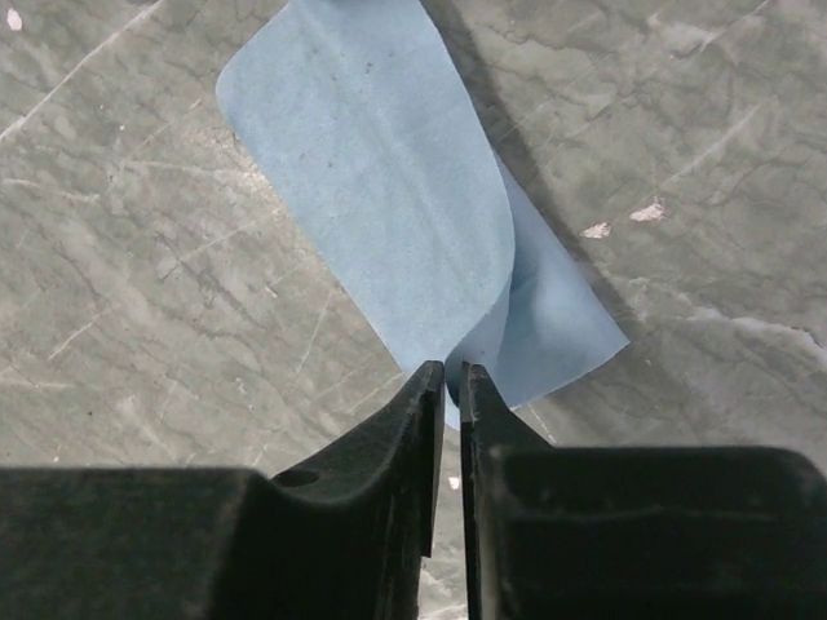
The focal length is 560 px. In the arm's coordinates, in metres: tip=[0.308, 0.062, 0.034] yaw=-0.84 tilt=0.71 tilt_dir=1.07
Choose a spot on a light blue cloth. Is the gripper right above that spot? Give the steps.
Light blue cloth: pixel (344, 100)
Going straight down, the gripper lands at: (475, 354)
Gap right in the image: about -0.042 m
Gap up in the image: about 0.076 m
Image right, in the arm's axes = (cos(yaw), sin(yaw)) = (cos(-0.84), sin(-0.84)) = (0.667, -0.745)
Image up, in the arm's axes = (-sin(yaw), cos(yaw)) = (0.745, 0.667)
Move = gap right * image right + gap up * image up = -0.042 * (0.667, -0.745) + 0.076 * (0.745, 0.667) = (0.029, 0.082) m
Goal = tip + move = (0.308, 0.062) + (0.029, 0.082) = (0.337, 0.144) m
Distance to move = sqrt(0.029^2 + 0.082^2) = 0.087 m
Lined up (within 0.02 m)? 0.087 >= 0.02, so no
